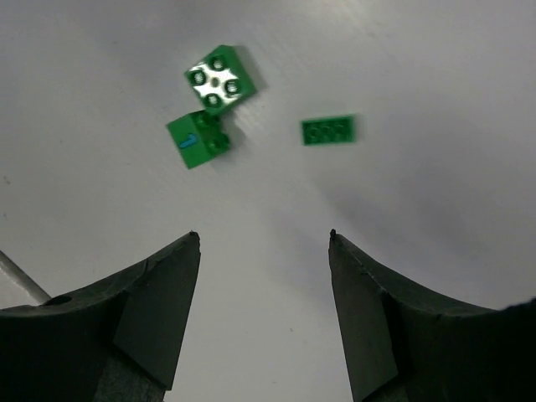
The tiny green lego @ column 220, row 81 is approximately 0.033 metres in width.
